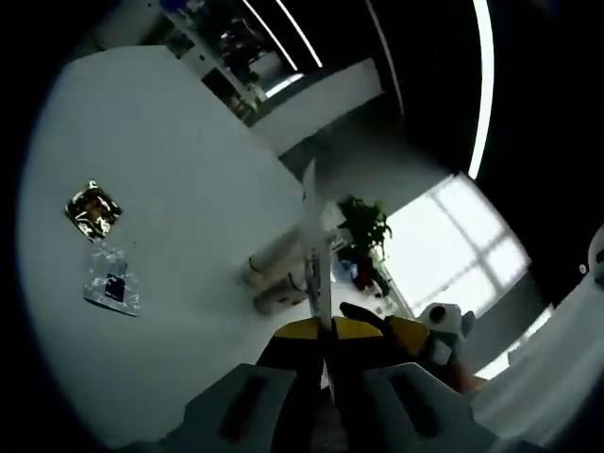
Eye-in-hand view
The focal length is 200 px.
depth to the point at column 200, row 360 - 0.5 ft.
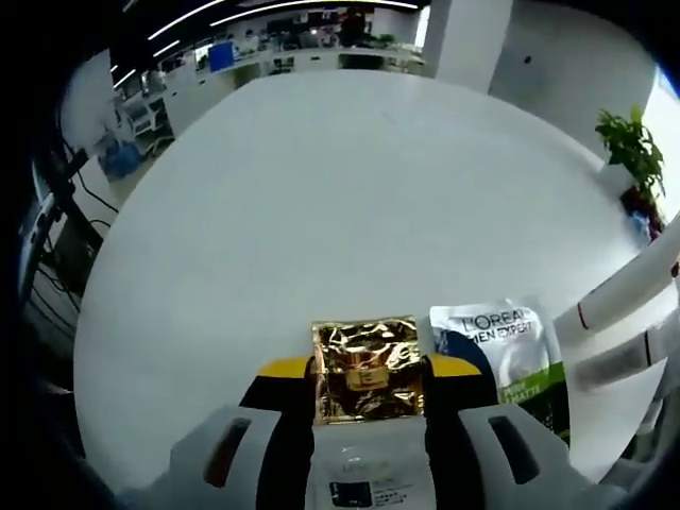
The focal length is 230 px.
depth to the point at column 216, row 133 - 0.9 ft.
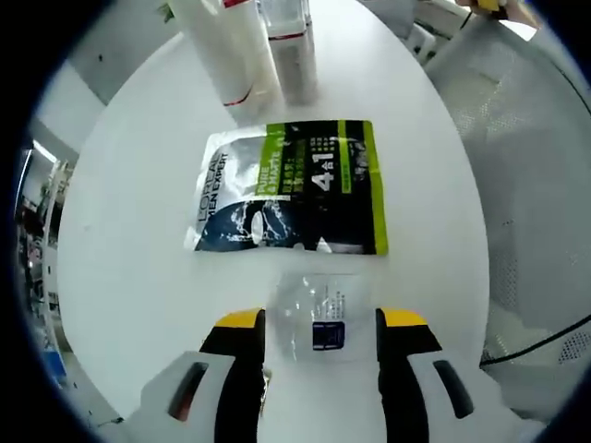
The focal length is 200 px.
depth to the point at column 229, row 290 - 0.4 ft.
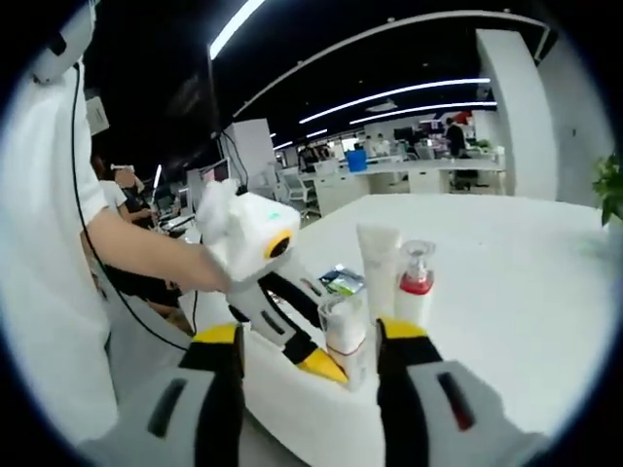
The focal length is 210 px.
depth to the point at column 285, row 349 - 0.5 ft.
